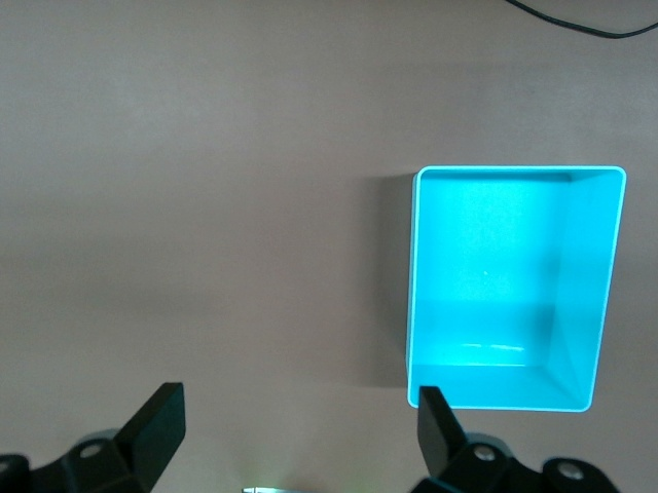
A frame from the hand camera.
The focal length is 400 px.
> Tell me how far into the scene the spot at pixel (605, 74) sits, measured from the camera. Answer in inches. No need to be exact. Return JSON.
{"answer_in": 19}
> Tell me how far into the scene the bin near (514, 289) sits, measured from the camera. Answer in inches. No need to be exact. Return JSON.
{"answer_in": 22}
> Tell me how far into the scene the spot at pixel (76, 51) sits, measured from the camera. Answer in inches. No need to be exact. Return JSON.
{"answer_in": 21}
